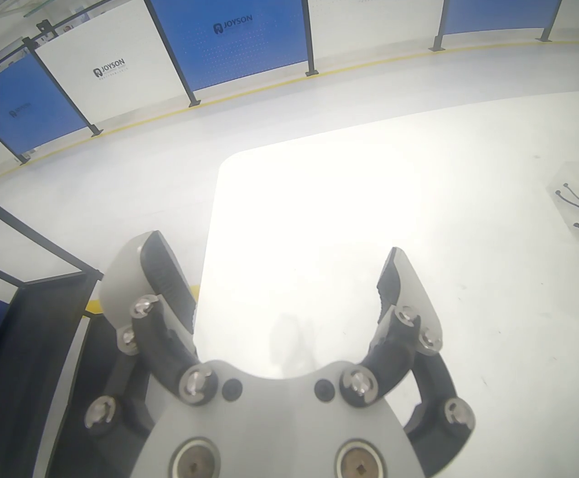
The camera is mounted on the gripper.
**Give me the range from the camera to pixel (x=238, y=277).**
11.5 inches

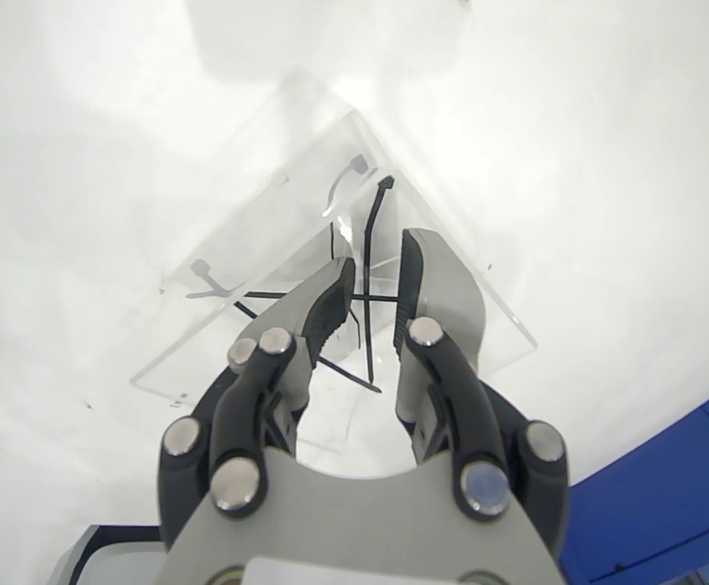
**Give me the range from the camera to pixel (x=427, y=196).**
4.5 inches

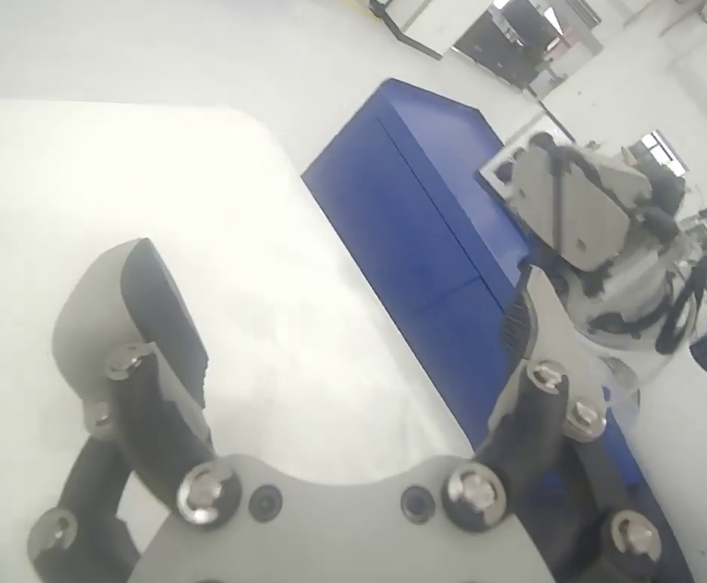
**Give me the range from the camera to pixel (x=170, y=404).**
2.9 inches

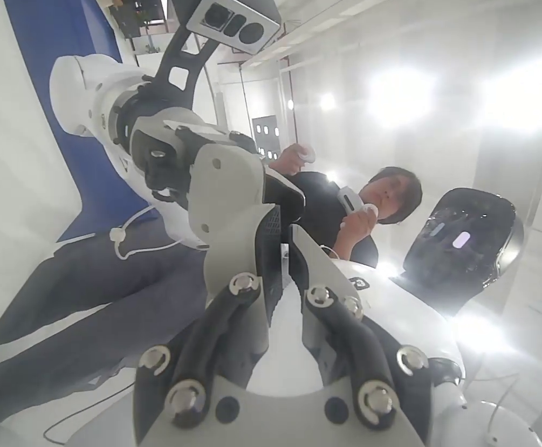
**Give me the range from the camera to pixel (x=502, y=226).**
16.7 inches

